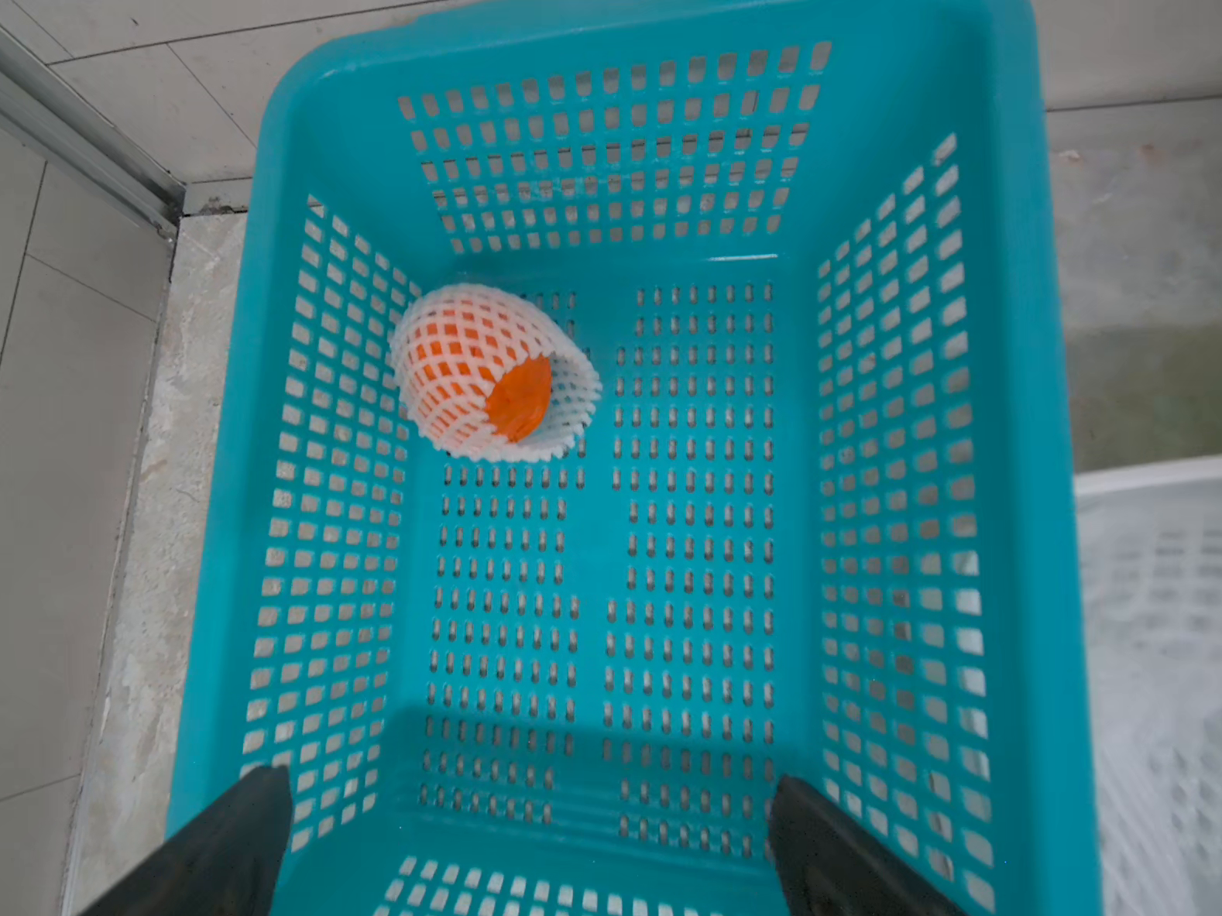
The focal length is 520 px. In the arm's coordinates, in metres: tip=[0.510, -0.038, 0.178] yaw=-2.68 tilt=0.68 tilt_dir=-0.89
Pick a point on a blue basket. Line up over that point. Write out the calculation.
Blue basket: at (536, 666)
Spot straight below the gripper: (597, 666)
Offset right in the image ~ -0.030 m
Offset up in the image ~ -0.001 m
Image right, in the arm's axes = (cos(yaw), sin(yaw)) = (cos(-2.68), sin(-2.68)) = (-0.895, -0.445)
Image up, in the arm's axes = (-sin(yaw), cos(yaw)) = (0.445, -0.895)
Move = offset right * image right + offset up * image up = -0.030 * (-0.895, -0.445) + (-0.001) * (0.445, -0.895) = (0.026, 0.014) m
New position = tip + move = (0.510, -0.038) + (0.026, 0.014) = (0.536, -0.024) m
Length of the move = sqrt(0.026**2 + 0.014**2) = 0.030 m
Already lined up (within 0.02 m)? 0.030 >= 0.02, so no
